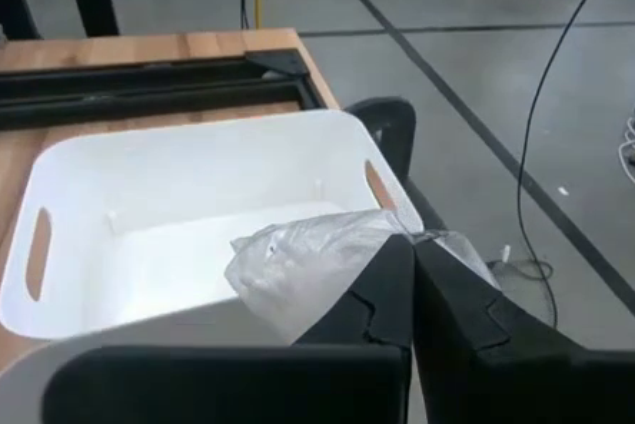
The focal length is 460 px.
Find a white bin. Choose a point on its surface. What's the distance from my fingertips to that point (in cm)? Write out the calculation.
Where the fingertips would meet: pixel (417, 245), depth ≈ 10.9 cm
White bin: pixel (152, 194), depth ≈ 29.9 cm
Ahead = object depth − fingertip depth = 29.9 − 10.9 = 19.0 cm
Right of the fingertips ≈ -15.4 cm
Down from the fingertips ≈ -0.1 cm
Straight-line distance = √(ahead² + right² + down²) = √(19.0² + (-15.4)² + (-0.1)²) = 24.5 cm
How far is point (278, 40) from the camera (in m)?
0.57
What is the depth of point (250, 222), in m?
0.33
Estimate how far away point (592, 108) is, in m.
2.27
